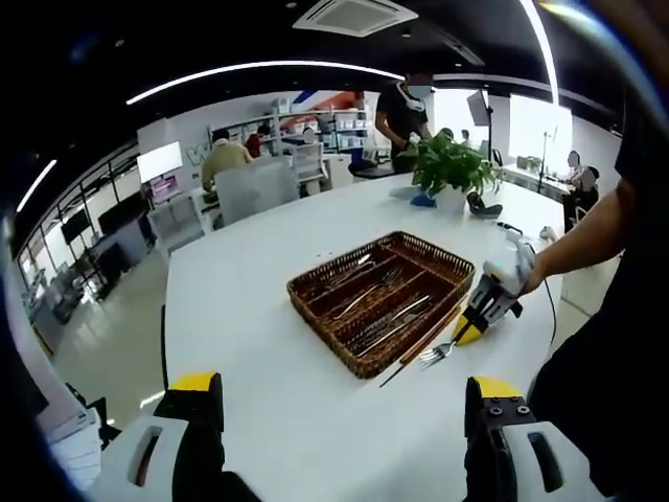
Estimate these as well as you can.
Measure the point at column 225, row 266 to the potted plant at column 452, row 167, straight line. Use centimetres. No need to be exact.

About 84 centimetres

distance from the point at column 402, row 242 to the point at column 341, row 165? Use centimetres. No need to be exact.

About 272 centimetres

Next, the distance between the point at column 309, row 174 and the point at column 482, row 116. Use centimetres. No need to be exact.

About 223 centimetres

